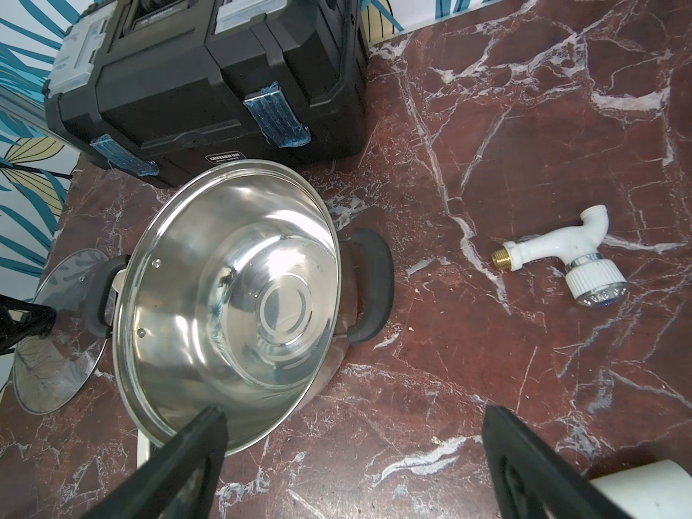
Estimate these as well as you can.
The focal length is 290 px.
Depth reading at the black-and-grey toolbox at [212, 81]?
=> 290 mm
Depth reading at the shiny steel pot at [230, 304]?
=> 408 mm
My camera shows the black-and-grey toolbox at [212, 81]; should I move up or down in this frame to point straight at it?
=> up
How far should the hand move laterally to line up with the shiny steel pot at [230, 304]?
=> left by 172 mm
Am I to the right of the black-and-grey toolbox at [212, 81], meaning I should slide left? Yes or no?
=> yes
